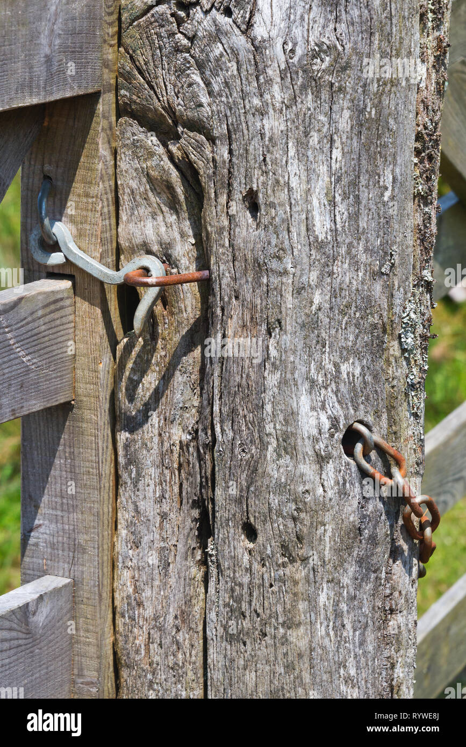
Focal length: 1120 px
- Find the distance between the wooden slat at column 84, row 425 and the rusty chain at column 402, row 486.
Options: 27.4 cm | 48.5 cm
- 27.4 cm
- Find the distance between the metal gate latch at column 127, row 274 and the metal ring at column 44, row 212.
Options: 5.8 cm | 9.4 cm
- 9.4 cm
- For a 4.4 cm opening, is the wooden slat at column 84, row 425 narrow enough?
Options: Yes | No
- No
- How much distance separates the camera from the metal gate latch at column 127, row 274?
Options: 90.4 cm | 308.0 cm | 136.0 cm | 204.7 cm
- 90.4 cm
